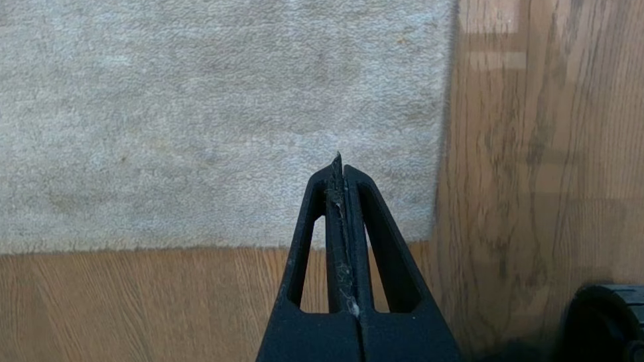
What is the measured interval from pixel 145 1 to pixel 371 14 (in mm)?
216

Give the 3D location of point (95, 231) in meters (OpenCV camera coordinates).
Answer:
(-0.268, 0.059, 0.492)

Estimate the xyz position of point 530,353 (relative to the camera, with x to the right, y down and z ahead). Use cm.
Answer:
(27.1, 22.6, 55.7)

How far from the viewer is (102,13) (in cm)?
41.4

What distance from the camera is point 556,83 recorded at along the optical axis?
45.1 centimetres

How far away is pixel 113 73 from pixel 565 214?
1.697 ft

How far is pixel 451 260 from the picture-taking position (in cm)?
52.0

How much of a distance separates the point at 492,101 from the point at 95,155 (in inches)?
16.86

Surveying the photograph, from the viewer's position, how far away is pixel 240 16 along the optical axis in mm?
417

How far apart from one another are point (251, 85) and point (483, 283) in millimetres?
363

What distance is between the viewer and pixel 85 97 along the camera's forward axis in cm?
44.0

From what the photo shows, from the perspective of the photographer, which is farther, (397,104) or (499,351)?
(499,351)

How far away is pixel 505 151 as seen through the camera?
475 mm

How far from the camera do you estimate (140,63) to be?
42.9cm

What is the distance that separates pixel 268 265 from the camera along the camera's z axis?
51.7 centimetres

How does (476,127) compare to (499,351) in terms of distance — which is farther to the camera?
(499,351)
